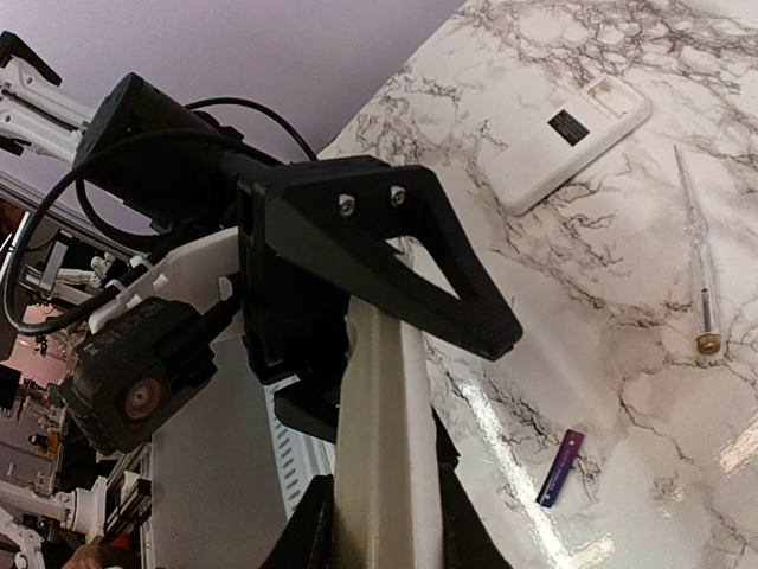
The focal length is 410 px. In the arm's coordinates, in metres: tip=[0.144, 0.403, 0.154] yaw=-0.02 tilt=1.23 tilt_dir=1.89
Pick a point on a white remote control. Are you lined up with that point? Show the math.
White remote control: pixel (596, 119)
Going straight down, the gripper lands at: (559, 496)
Offset right in the image ≈ 0.099 m
Offset up in the image ≈ 0.216 m
Image right, in the arm's axes = (cos(yaw), sin(yaw)) = (cos(-0.02), sin(-0.02)) = (1.000, -0.020)
Image up, in the arm's axes = (-sin(yaw), cos(yaw)) = (0.020, 1.000)
Move = offset right × image right + offset up × image up = 0.099 × (1.000, -0.020) + 0.216 × (0.020, 1.000) = (0.103, 0.214) m
New position = tip + move = (0.144, 0.403) + (0.103, 0.214) = (0.247, 0.617) m
Distance to move = √(0.103² + 0.214²) = 0.237 m
Lined up (within 0.02 m)? 0.237 ≥ 0.02, so no
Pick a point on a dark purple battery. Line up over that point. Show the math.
Dark purple battery: pixel (572, 441)
Going straight down, the gripper lands at: (559, 496)
Offset right in the image ≈ 0.012 m
Offset up in the image ≈ 0.026 m
Image right, in the arm's axes = (cos(yaw), sin(yaw)) = (cos(-0.02), sin(-0.02)) = (1.000, -0.020)
Image up, in the arm's axes = (-sin(yaw), cos(yaw)) = (0.020, 1.000)
Move = offset right × image right + offset up × image up = 0.012 × (1.000, -0.020) + 0.026 × (0.020, 1.000) = (0.013, 0.026) m
New position = tip + move = (0.144, 0.403) + (0.013, 0.026) = (0.157, 0.429) m
Distance to move = √(0.013² + 0.026²) = 0.029 m
Lined up already (within 0.02 m)? 0.029 ≥ 0.02, so no
